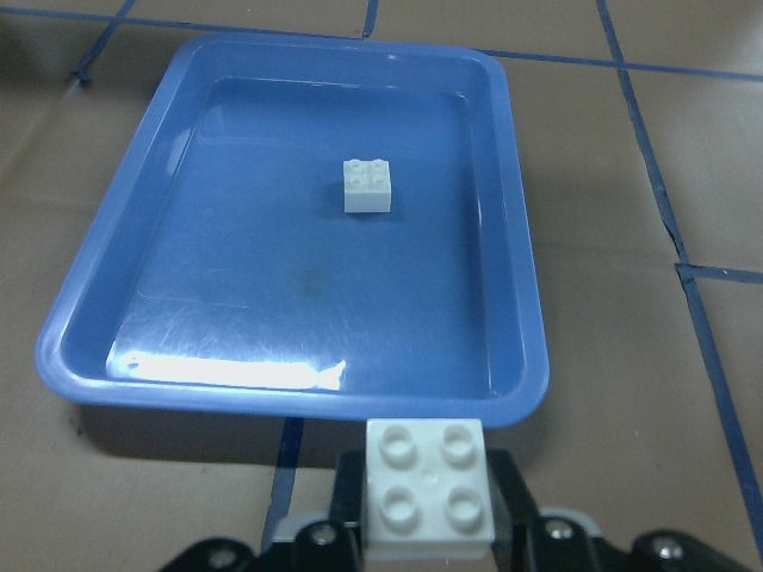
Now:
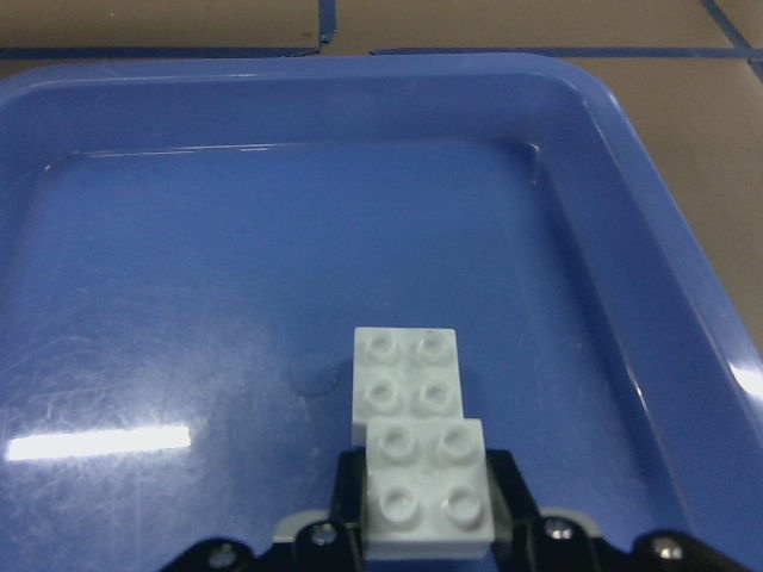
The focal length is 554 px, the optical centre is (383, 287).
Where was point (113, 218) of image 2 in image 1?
[244, 107]
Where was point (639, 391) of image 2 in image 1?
[477, 203]
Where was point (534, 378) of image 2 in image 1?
[429, 193]
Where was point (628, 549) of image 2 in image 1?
on the gripper
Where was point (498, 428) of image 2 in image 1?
[407, 208]
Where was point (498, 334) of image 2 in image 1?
[418, 175]
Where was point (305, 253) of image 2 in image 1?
[333, 132]
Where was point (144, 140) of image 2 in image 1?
[261, 73]
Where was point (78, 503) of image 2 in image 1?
[224, 206]
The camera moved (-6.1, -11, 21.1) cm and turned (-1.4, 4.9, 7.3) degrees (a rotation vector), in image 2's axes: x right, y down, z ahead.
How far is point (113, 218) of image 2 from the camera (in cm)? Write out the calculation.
Same point in image 1: (244, 107)
Lens distortion: small
Without the rotation = (244, 107) rotated by (1.4, -4.9, -7.3) degrees = (167, 110)
Disparity in y = 110 − 218 = -108 px
Pixels from centre = 110 − 287 = -177 px
Depth = (focal length × move down − pixels from centre × move ahead) ÷ disparity = (554 × (-11) − (-177) × 21.1) ÷ (-108) = (-6094 − (-3734.7)) ÷ (-108) = -2359.3 ÷ (-108) = 21.8 cm
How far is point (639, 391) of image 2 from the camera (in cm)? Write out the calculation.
Same point in image 1: (477, 203)
Lens distortion: small
Without the rotation = (477, 203) rotated by (1.4, -4.9, -7.3) degrees = (417, 182)
Disparity in x = 417 − 639 = -222 px
Pixels from centre = 417 − 383 = 34 px
Depth = (focal length × move right − pixels from centre × move ahead) ÷ disparity = (554 × (-6.1) − 34 × 21.1) ÷ (-222) = (-3379.4 − 717.4) ÷ (-222) = -4096.8 ÷ (-222) = 18.5 cm
